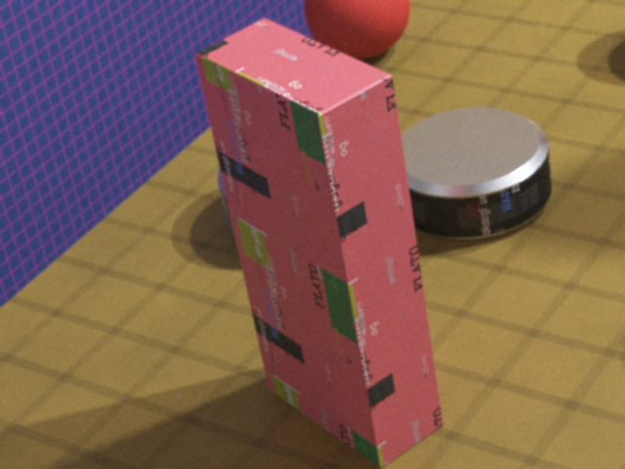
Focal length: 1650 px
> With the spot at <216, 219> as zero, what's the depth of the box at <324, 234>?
-248 mm
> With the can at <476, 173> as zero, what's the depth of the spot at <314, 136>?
-213 mm
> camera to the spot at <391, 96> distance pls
649 mm
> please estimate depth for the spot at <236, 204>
721 mm
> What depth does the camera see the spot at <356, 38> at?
1010 mm
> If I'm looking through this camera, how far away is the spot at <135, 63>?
1191 mm
